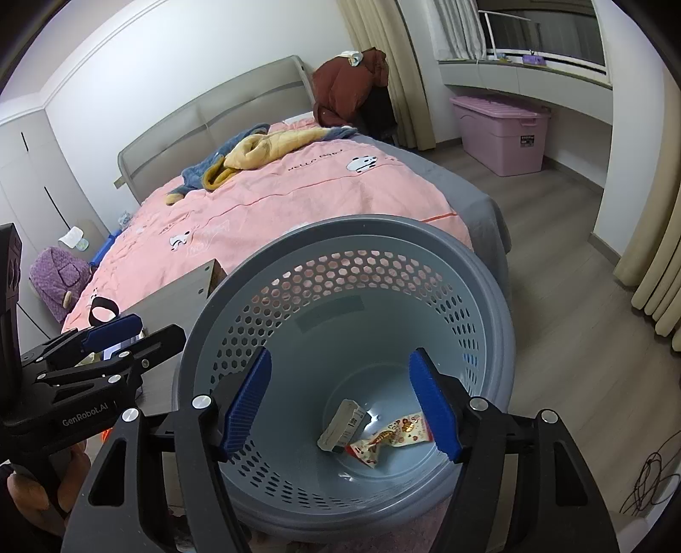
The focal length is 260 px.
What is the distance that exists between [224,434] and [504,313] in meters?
0.149

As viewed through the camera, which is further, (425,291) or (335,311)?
(335,311)

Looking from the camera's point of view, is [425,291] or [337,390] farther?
[337,390]

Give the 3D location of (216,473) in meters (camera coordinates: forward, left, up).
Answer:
(0.048, 0.031, -0.047)

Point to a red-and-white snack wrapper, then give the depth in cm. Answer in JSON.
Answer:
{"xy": [391, 438], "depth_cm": 30.6}

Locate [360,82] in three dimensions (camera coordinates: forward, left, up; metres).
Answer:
(1.086, -0.105, 1.083)

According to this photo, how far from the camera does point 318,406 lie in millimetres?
362

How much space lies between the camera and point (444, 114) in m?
1.634

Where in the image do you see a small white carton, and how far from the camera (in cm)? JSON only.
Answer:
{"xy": [341, 425], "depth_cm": 32.9}

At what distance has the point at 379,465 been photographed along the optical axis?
29.2cm

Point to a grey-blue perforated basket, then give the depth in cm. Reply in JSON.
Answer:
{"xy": [361, 226], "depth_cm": 24.3}

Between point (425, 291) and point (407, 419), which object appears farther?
point (407, 419)

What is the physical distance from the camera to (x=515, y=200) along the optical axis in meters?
1.179

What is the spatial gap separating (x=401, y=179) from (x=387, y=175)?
0.041 metres

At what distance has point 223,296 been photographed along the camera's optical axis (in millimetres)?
246

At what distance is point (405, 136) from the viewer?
1.771m

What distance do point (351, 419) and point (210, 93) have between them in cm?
243.0

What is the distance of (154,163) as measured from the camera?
1685 mm

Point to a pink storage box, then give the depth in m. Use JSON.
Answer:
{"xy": [502, 135], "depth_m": 1.131}

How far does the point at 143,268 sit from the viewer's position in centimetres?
60.4

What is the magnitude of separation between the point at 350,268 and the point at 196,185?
44.89 inches
